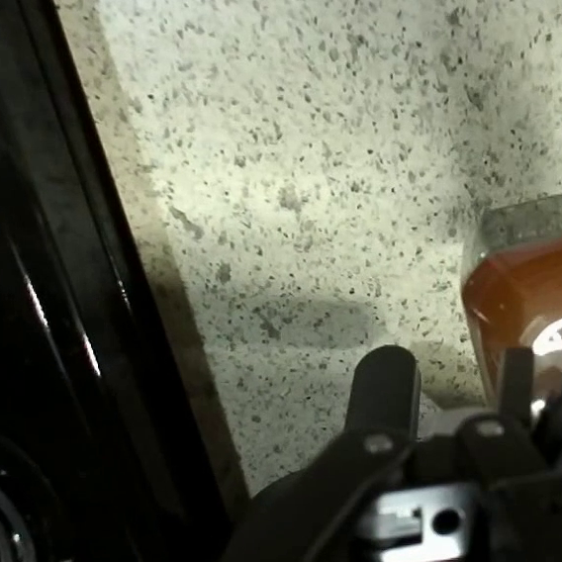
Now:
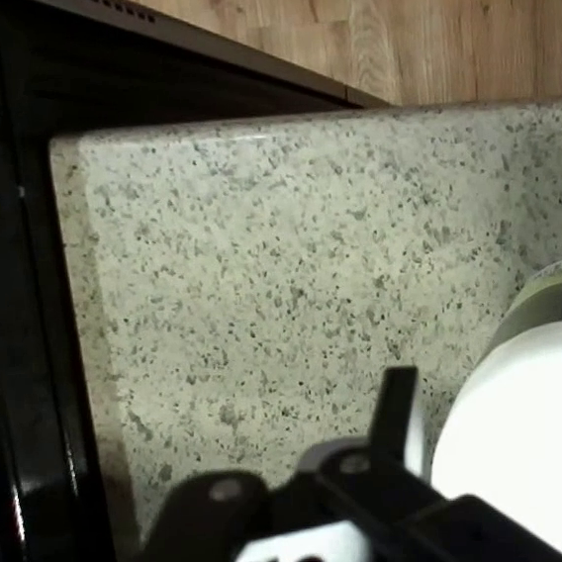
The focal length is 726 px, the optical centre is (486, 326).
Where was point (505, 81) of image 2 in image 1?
out of view
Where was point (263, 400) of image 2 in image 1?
[328, 176]
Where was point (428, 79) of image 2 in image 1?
out of view
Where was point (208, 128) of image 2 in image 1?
out of view
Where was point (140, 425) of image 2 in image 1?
[187, 222]
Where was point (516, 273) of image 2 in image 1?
out of view
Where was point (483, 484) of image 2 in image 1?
out of view
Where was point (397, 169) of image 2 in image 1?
out of view
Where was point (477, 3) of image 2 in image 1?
out of view
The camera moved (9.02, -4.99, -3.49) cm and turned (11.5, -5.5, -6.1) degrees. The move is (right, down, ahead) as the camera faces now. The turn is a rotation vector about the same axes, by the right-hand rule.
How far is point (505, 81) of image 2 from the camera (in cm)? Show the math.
In image 1: out of view, so can't triangulate
Depth by eye ≈ 118.6 cm
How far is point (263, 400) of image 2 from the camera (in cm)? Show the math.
In image 1: (328, 176)
Lens distortion: small
With the camera's turn undone = (328, 176) rotated by (-11.5, 5.5, 6.1) degrees = (411, 313)
Parallax in x = 411 − 263 = 148 px
Pixels from centre = 411 − 486 = -75 px
Depth = (focal length × move right − pixels from centre × move ahead) ÷ parallax = (726 × 9.02 − (-75) × (-3.49)) ÷ 148 = (6548.52 − 261.75) ÷ 148 = 6286.77 ÷ 148 = 42.5 cm
